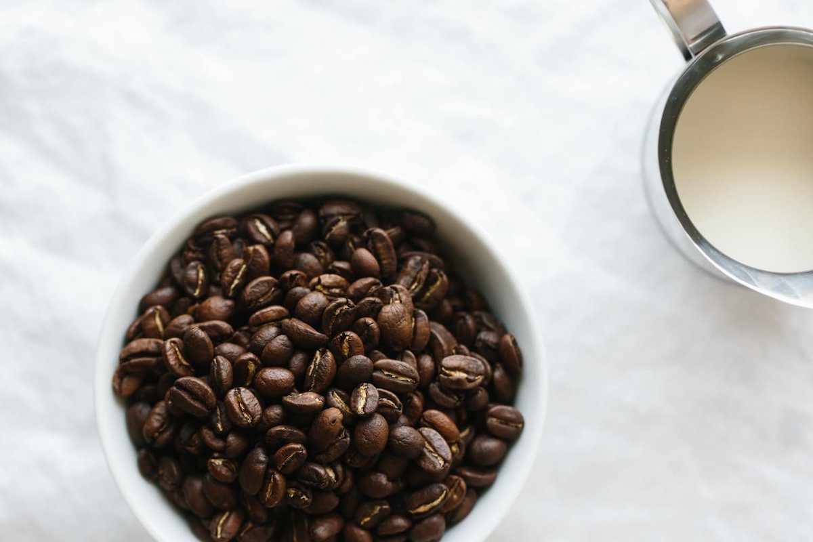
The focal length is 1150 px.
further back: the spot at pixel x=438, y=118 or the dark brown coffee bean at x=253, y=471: the spot at pixel x=438, y=118
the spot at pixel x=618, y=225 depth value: 34.5 centimeters
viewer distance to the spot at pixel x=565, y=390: 33.9 centimeters
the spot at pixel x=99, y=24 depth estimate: 34.5 centimeters
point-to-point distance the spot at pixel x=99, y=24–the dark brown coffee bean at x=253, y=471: 15.4 centimeters
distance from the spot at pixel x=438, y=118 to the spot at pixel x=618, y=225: 6.2 centimeters
